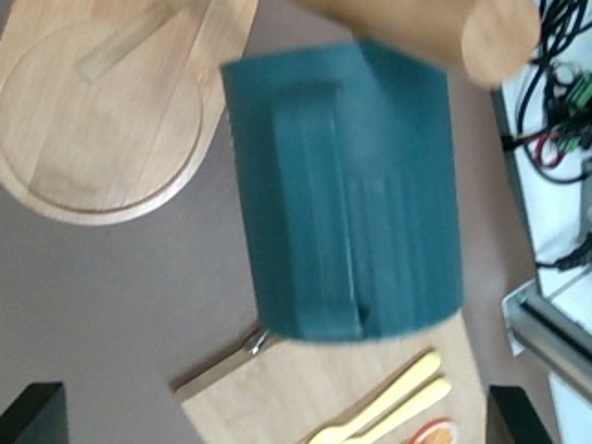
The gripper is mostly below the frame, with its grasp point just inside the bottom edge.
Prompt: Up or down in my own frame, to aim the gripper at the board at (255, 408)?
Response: For pointing at the board at (255, 408), the required vertical shift in the tool frame is down.

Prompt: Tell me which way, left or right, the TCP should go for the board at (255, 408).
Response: The board at (255, 408) lies to the gripper's left.

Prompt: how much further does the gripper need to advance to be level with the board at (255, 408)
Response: Measured along the approach axis, the fingertips are short of the board at (255, 408) by 14.9 in.

